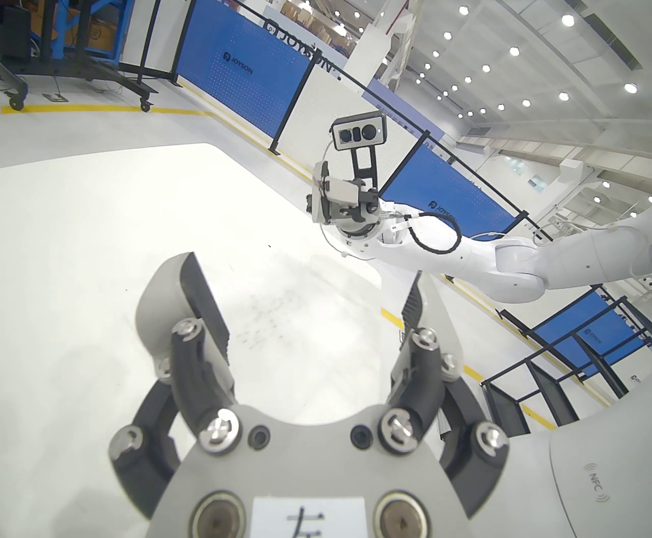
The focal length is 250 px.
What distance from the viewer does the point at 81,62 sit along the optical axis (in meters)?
1.602

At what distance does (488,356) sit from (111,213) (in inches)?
127.93

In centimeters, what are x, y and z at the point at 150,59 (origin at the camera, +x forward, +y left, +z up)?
(239.3, 178.1, 223.3)

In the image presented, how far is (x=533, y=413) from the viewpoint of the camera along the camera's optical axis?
7.577 feet

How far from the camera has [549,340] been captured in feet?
12.174

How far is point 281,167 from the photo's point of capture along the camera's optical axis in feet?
9.386

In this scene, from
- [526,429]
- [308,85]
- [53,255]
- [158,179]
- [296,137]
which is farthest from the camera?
[296,137]

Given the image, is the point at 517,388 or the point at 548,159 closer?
the point at 517,388

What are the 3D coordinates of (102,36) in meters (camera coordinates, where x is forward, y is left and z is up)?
(1.835, 1.854, 2.010)

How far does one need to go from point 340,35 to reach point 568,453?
744.9 cm

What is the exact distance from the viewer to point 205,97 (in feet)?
9.706

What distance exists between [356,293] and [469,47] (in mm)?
6495

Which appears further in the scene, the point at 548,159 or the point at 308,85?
the point at 548,159

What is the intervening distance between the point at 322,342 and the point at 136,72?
346.2cm

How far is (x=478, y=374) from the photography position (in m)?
2.166

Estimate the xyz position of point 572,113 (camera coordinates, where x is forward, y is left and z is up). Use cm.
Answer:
(414.0, -488.4, 299.2)

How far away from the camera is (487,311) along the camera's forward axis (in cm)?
365.8

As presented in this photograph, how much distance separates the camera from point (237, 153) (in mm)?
2441

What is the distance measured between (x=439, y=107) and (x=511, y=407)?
6.541 metres

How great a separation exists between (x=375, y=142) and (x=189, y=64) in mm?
3605

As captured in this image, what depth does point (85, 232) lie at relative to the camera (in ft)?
0.916

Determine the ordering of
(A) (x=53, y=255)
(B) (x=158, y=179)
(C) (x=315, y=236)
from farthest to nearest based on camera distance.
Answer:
(C) (x=315, y=236), (B) (x=158, y=179), (A) (x=53, y=255)
